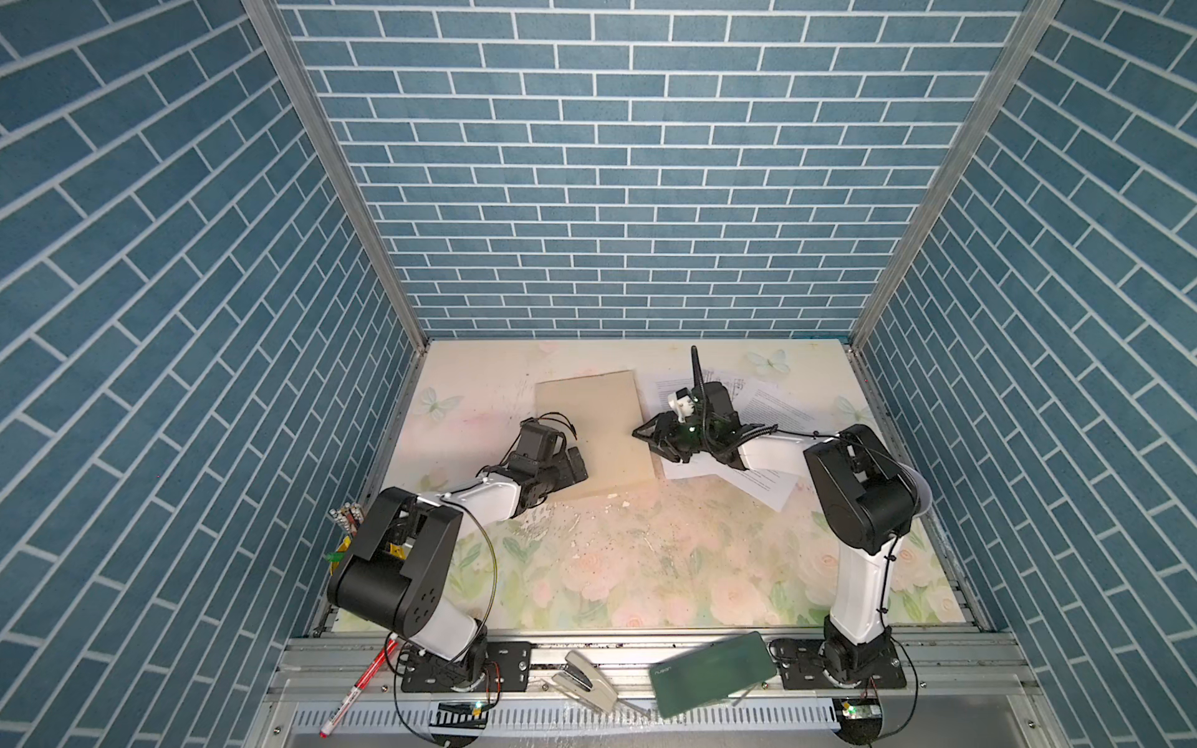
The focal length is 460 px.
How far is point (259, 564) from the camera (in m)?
0.711
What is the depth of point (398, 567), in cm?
46.6
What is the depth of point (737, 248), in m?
1.065
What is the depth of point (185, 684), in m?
0.593
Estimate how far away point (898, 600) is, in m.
0.826
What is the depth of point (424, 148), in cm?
89.3
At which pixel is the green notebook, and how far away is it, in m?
(696, 678), 0.738 m
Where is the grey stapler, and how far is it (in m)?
(580, 677), 0.724 m
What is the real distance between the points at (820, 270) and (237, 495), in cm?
121.6
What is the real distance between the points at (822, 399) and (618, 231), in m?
0.631
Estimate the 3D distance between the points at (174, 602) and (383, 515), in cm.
35.2
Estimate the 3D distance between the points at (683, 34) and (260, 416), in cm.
91.0
